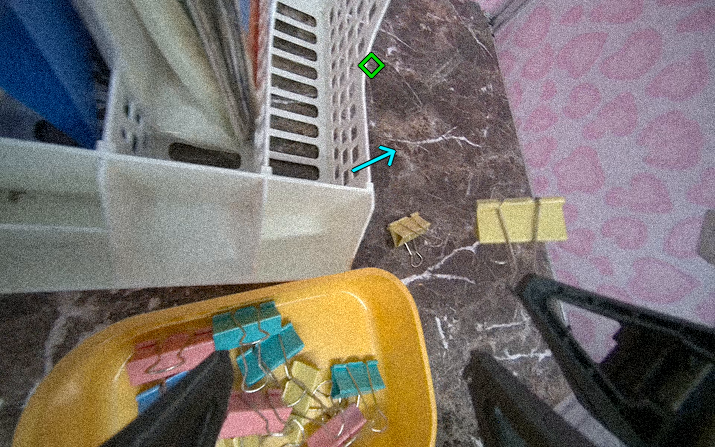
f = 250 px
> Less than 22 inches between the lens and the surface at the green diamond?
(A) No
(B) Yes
B
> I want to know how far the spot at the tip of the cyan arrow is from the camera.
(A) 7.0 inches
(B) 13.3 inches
B
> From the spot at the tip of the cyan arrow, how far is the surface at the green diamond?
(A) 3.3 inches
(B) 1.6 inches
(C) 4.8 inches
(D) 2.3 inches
C
